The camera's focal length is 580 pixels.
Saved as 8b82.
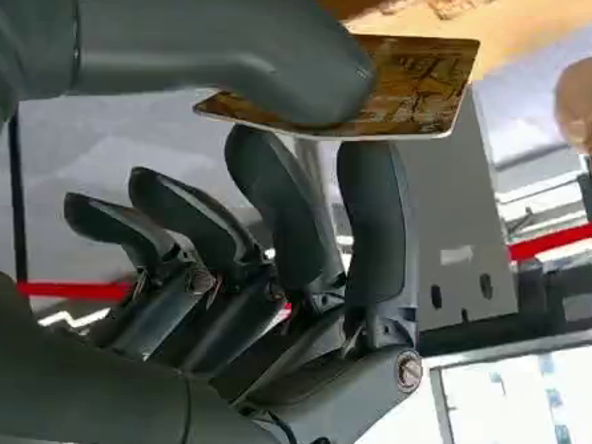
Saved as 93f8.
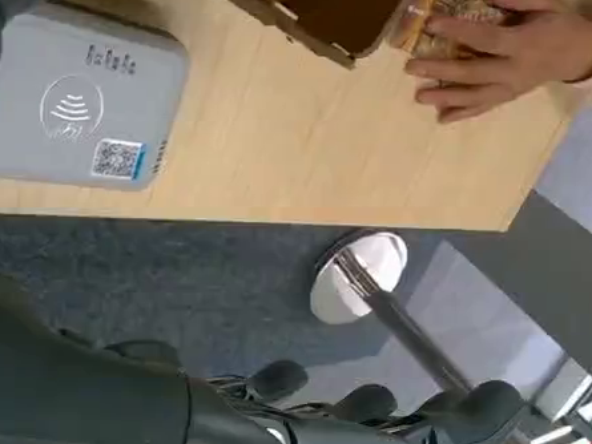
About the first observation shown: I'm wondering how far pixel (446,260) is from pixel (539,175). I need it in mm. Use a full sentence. The distance separating pixel (539,175) and pixel (446,260) is roughly 2463 mm.
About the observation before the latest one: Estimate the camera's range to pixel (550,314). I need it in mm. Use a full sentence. Pixel (550,314) appears at a camera distance of 1005 mm.
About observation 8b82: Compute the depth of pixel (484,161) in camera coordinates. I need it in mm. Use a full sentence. The distance between the lens and pixel (484,161) is 1128 mm.
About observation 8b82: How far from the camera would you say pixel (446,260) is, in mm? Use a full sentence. The depth of pixel (446,260) is 1104 mm.
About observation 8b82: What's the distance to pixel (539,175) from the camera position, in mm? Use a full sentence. The distance from the camera to pixel (539,175) is 3261 mm.
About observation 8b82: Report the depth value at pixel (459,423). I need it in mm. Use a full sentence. From the lens, pixel (459,423) is about 3663 mm away.
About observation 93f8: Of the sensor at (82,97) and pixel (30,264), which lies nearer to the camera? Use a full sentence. For the sensor at (82,97) versus pixel (30,264), closer to the camera is the sensor at (82,97).
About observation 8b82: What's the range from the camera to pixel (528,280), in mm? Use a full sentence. From where the picture was taken, pixel (528,280) is about 1110 mm away.
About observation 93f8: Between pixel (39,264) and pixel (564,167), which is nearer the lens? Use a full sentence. Out of pixel (564,167) and pixel (39,264), closest to the camera is pixel (39,264).
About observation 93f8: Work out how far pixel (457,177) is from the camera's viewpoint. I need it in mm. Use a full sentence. Pixel (457,177) sits 508 mm from the camera.
